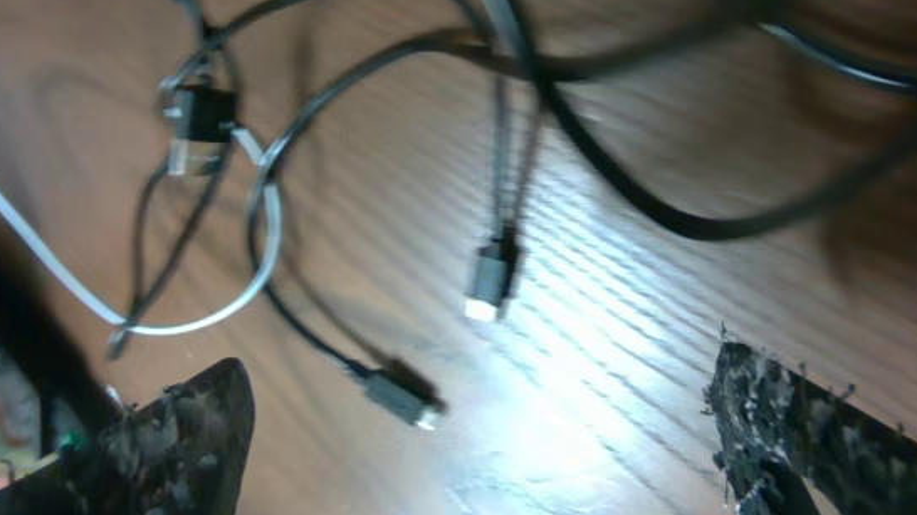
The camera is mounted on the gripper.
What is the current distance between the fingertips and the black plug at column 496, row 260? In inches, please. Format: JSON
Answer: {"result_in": 2.5}
